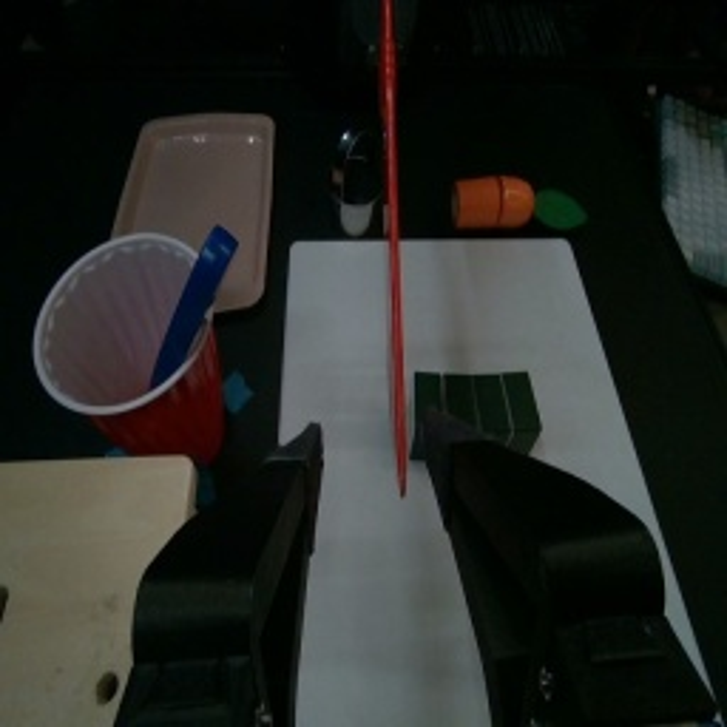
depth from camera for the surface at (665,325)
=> Its depth is about 41.7 cm.
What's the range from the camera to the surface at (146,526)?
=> I'd estimate 20.7 cm.
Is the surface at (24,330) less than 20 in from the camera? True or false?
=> True.
